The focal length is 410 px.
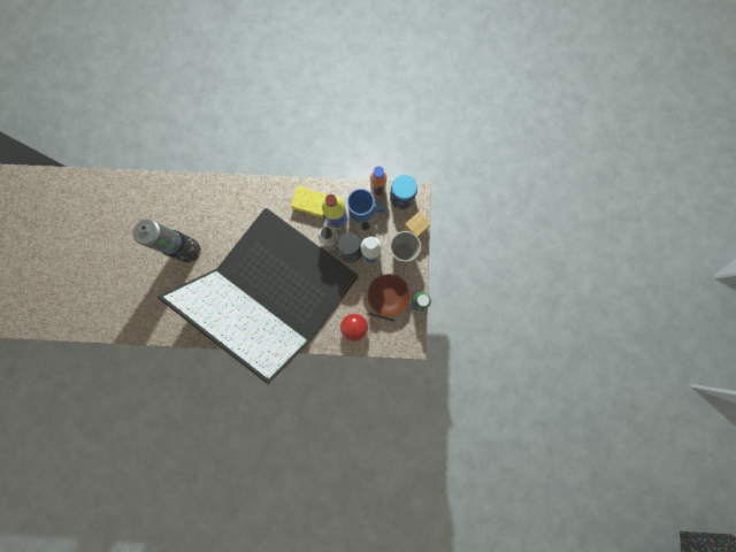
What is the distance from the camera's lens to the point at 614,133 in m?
1.95

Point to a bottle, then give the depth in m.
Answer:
(378, 182), 1.119 m

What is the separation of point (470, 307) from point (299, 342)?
38.47 inches

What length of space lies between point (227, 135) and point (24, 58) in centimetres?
112.3

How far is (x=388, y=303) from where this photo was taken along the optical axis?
1.18 metres

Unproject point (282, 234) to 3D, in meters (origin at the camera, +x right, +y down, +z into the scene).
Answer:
(-0.253, -0.124, 1.204)

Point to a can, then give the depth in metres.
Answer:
(158, 237), 0.986 metres

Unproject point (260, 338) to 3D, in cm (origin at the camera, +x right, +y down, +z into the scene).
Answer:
(-28.2, 16.4, 106.8)

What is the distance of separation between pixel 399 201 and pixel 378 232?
0.12 m

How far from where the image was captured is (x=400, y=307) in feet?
3.83

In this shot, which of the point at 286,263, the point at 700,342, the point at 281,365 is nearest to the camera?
the point at 281,365

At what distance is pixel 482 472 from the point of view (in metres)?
1.76

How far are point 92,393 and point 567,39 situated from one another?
280.7cm

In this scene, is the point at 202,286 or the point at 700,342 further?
the point at 700,342

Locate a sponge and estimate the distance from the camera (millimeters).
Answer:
(308, 201), 1188 millimeters

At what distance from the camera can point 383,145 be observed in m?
1.96

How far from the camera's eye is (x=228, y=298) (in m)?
1.12

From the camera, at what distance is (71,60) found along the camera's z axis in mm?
2044

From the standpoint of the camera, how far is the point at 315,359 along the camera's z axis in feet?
6.02

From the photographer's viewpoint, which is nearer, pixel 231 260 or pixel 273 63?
pixel 231 260
